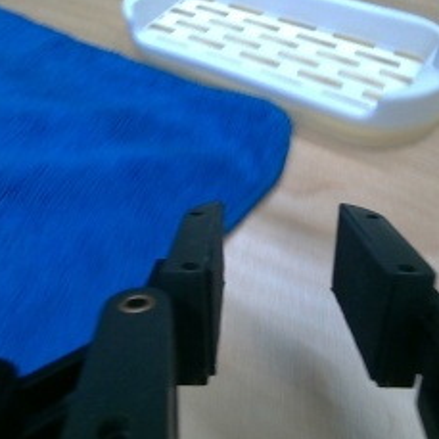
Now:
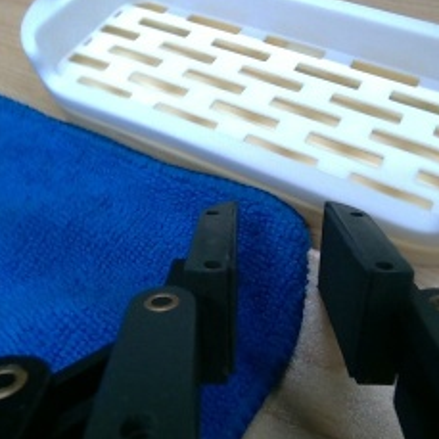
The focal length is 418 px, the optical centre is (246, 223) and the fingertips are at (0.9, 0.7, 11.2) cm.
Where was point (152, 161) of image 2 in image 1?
[197, 86]
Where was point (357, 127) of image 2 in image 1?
[330, 68]
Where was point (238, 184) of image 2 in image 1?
[250, 97]
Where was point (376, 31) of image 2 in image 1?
[348, 12]
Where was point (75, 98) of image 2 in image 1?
[153, 45]
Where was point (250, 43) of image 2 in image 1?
[268, 21]
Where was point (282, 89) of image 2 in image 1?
[285, 46]
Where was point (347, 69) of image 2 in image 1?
[329, 37]
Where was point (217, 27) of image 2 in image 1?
[247, 11]
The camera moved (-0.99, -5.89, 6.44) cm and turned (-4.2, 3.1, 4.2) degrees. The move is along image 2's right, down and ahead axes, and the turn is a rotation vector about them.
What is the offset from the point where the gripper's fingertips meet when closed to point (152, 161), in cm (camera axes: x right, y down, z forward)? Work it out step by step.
In image 1: (197, 86)
Lens distortion: small
With the camera's turn undone = (197, 86) rotated by (4.2, -3.1, -4.2) degrees = (161, 55)
Parallax in y = 55 - 161 = -106 px
Pixels from centre = 55 - 223 = -168 px
Depth = (focal length · move down - pixels from centre · move ahead) / parallax = (418 · (-5.89) - (-168) · 6.44) / (-106) = (-2462.02 - (-1081.92)) / (-106) = -1380.1 / (-106) = 13.0 cm
Right of the camera = (x - centre x) · depth / focal length = (152 - 246) · 13.0 / 418 = -2.9 cm
Down from the camera = (y - centre y) · depth / focal length = (161 - 223) · 13.0 / 418 = -1.9 cm
From the fingertips = (right, down, depth) - fingertips = (-2.9, -1.9, 13.0) - (0.9, 0.7, 11.2) = (-3.8, -2.6, 1.8) cm
Between the fingers? no
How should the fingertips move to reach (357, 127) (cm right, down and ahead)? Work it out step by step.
In image 1: (330, 68)
Lens distortion: small
With the camera's turn undone = (330, 68) rotated by (4.2, -3.1, -4.2) degrees = (296, 29)
Parallax in y = 29 - 127 = -98 px
Pixels from centre = 29 - 223 = -194 px
Depth = (focal length · move down - pixels from centre · move ahead) / parallax = (418 · (-5.89) - (-194) · 6.44) / (-98) = (-2462.02 - (-1249.36)) / (-98) = -1212.66 / (-98) = 12.4 cm
Right of the camera = (x - centre x) · depth / focal length = (357 - 246) · 12.4 / 418 = 3.3 cm
Down from the camera = (y - centre y) · depth / focal length = (127 - 223) · 12.4 / 418 = -2.8 cm
From the fingertips = (right, down, depth) - fingertips = (3.3, -2.8, 12.4) - (0.9, 0.7, 11.2) = (2.4, -3.5, 1.2) cm
Between the fingers? no
